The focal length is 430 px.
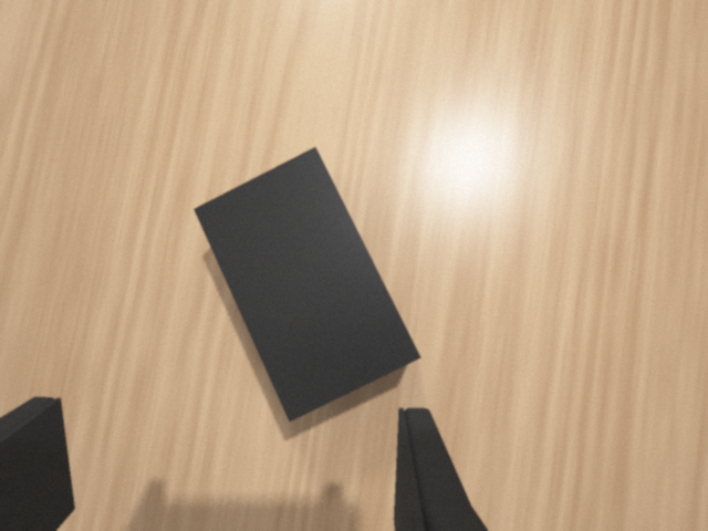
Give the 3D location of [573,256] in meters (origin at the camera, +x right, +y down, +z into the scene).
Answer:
(0.094, -0.004, 0.185)

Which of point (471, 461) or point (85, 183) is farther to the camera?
point (85, 183)

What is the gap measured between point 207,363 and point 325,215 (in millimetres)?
90

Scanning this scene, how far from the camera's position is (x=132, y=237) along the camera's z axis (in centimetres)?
20.3

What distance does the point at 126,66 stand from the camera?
0.21 m

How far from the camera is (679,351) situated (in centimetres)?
17.8

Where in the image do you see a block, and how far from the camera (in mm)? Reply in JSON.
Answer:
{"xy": [305, 284], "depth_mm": 158}

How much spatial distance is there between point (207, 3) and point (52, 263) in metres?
0.14

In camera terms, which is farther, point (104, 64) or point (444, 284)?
point (104, 64)

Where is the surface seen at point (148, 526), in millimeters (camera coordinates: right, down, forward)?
(-90, 114, 190)

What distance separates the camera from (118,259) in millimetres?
203

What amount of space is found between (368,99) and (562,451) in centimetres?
17.3

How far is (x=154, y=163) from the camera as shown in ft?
0.68

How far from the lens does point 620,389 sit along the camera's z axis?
179 mm

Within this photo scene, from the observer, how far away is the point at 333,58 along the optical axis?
0.666ft

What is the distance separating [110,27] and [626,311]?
27.3cm

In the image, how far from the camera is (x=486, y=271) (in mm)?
188
